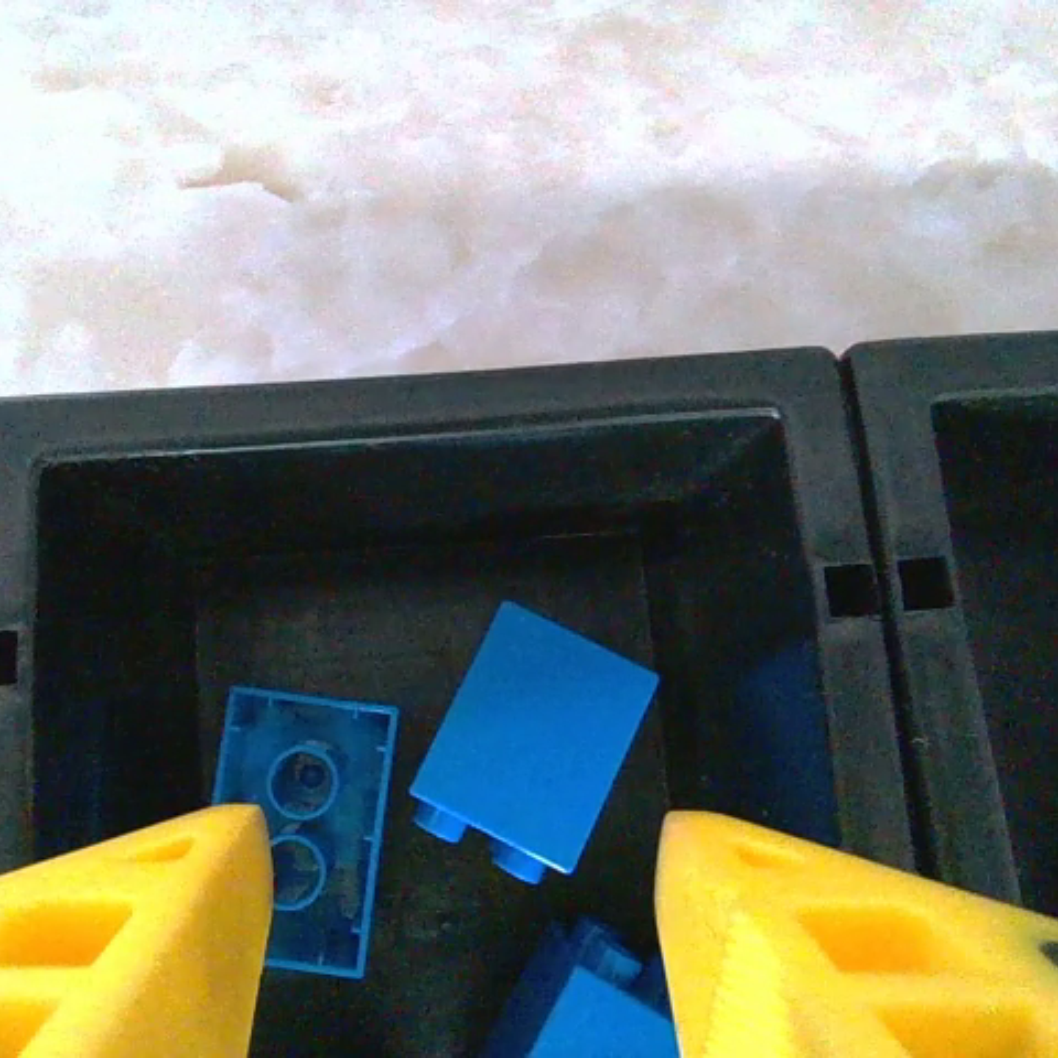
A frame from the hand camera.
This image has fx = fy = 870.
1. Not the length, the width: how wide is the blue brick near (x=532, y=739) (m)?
0.031 m, roughly.
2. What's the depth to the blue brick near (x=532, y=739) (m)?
0.153 m from the camera.
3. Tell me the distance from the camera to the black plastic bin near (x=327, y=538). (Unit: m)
Estimated at 0.176 m.
